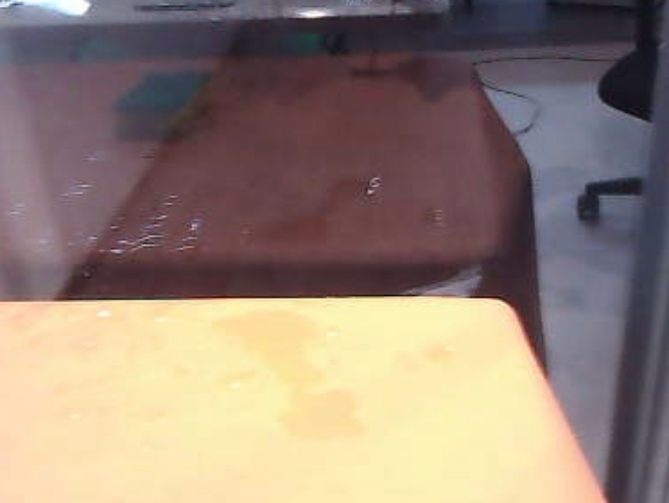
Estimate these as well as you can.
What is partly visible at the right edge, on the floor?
A black wheeled office chair
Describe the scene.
A bright orange tabletop with a few damp-looking patches fills the lower part of the view. Behind it is a dark, glossy see-through or reflective panel with small bright specks and a blurry green shape. Part of a black swivel chair and a thin cable show on a pale floor at the right.
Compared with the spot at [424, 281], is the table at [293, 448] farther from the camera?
no
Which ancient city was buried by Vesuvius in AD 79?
Pompeii
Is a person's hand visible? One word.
No
